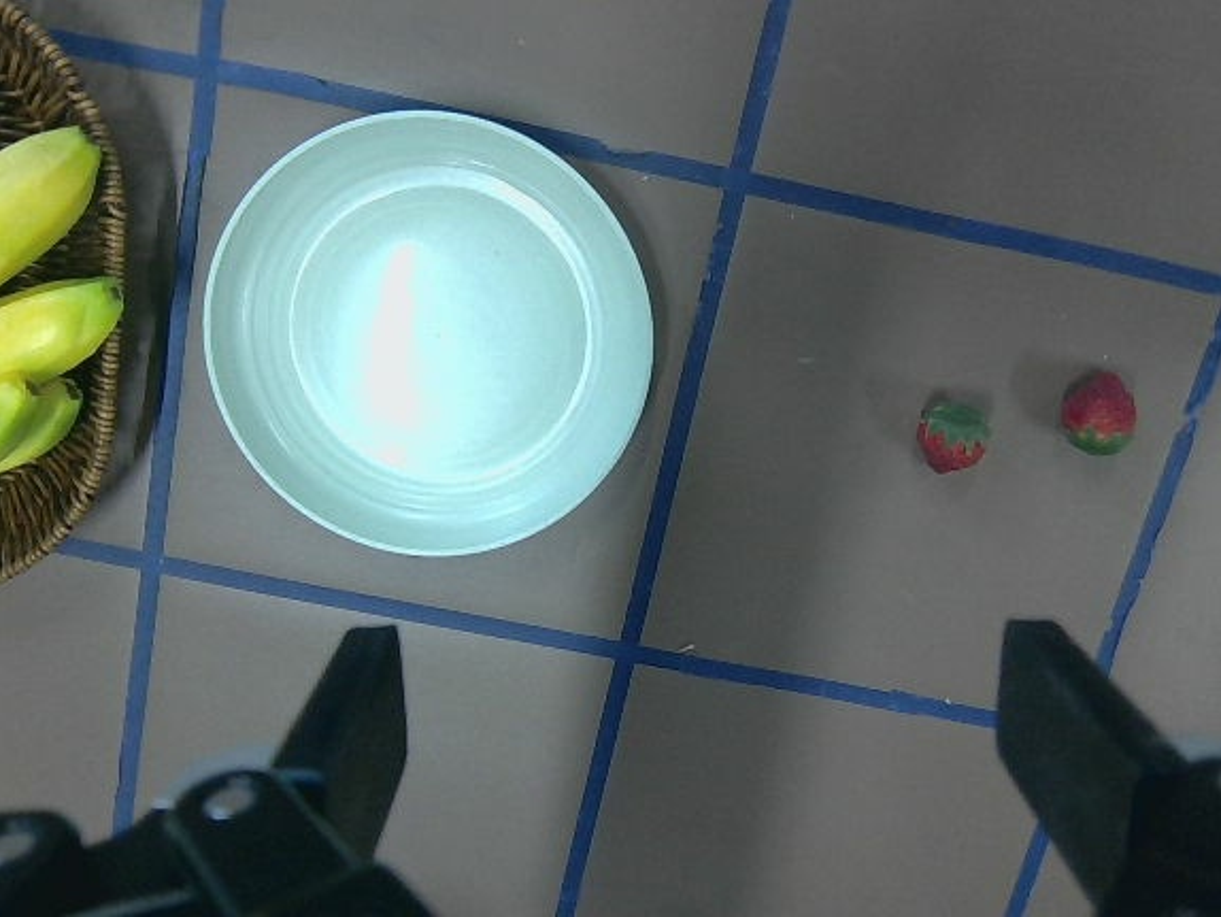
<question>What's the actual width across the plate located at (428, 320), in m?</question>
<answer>0.195 m</answer>
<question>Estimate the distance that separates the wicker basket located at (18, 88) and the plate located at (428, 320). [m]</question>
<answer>0.198 m</answer>
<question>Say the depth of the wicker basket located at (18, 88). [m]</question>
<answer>0.424 m</answer>
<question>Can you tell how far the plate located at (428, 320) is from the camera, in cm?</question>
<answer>45.2 cm</answer>
